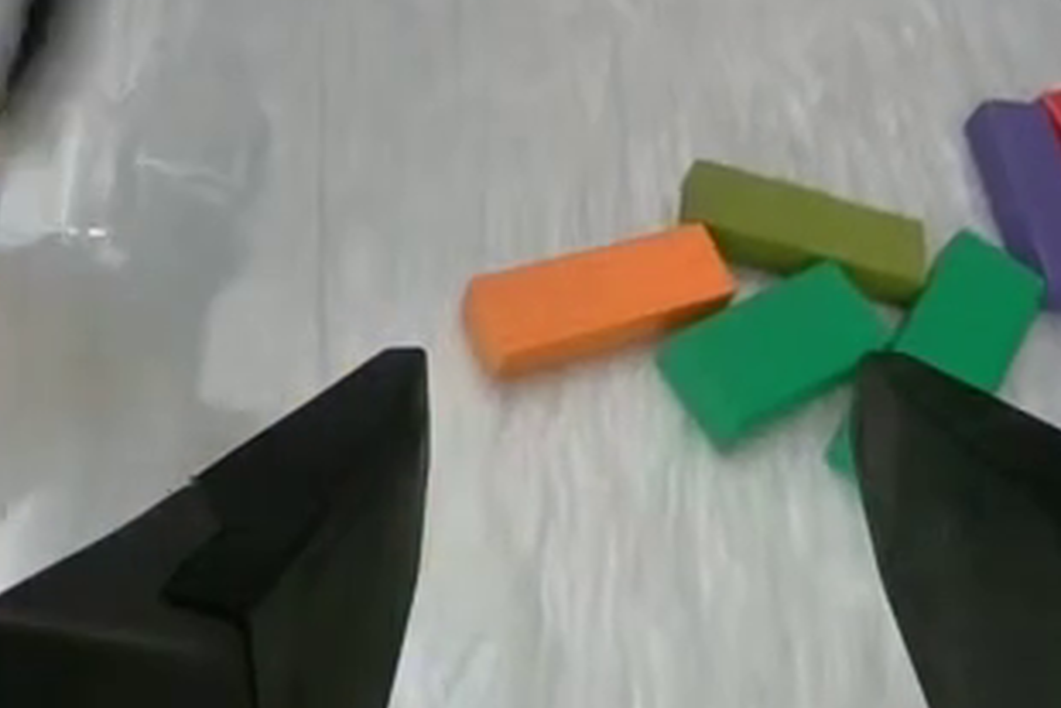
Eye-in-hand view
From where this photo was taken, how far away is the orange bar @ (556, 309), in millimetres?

About 289 mm

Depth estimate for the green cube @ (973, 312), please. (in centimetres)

About 31.6 cm

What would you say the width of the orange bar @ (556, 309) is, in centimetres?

About 2.6 cm

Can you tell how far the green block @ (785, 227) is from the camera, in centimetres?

About 32.1 cm

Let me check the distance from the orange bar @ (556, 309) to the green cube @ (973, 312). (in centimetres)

About 12.4 cm

